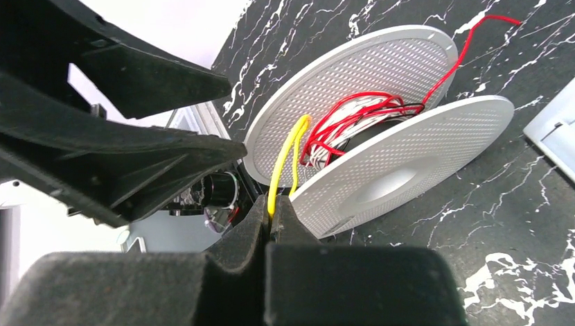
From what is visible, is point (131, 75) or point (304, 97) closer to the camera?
point (131, 75)

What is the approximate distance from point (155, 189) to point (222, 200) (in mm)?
324

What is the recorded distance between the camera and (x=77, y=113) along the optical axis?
0.122m

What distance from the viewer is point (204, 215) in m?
0.601

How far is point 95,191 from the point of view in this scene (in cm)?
14.4

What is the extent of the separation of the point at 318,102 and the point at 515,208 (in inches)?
7.99

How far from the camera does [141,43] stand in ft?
0.578

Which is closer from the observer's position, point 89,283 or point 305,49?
point 89,283

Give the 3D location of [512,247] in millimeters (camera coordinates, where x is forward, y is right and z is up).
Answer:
(259, 198, -74)

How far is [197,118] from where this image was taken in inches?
25.89

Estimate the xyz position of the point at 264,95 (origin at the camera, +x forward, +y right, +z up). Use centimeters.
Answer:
(51.1, -3.8, 11.4)

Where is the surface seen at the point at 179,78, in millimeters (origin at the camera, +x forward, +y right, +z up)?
(190, -68, 54)

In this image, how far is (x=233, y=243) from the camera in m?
0.083

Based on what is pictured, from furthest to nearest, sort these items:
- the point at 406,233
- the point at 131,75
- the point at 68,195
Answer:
the point at 406,233
the point at 131,75
the point at 68,195

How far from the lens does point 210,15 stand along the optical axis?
607 mm

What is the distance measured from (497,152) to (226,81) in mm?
250

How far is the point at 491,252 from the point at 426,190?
79 mm

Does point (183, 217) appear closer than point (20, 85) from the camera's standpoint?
No

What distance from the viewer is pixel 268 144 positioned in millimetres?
236

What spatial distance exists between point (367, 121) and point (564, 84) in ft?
0.590

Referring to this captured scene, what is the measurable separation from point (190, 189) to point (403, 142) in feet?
1.110

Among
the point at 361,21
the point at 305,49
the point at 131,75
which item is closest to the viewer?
the point at 131,75

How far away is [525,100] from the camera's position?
0.264 metres
